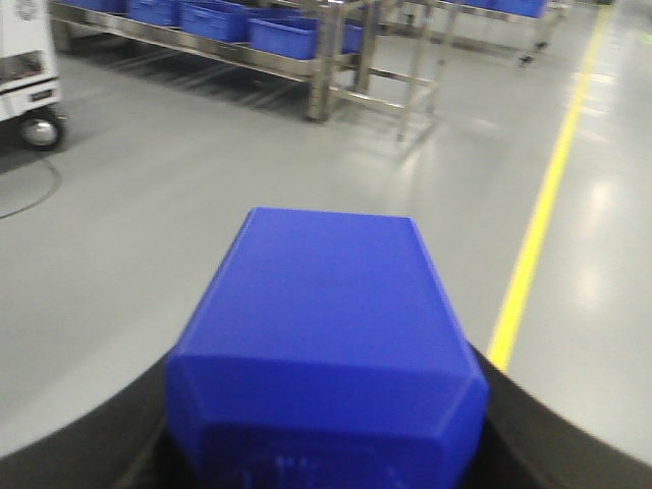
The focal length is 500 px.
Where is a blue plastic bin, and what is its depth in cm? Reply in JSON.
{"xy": [326, 296], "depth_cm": 9.4}
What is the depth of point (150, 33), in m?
2.992
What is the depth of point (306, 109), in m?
3.089
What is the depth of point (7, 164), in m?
2.196
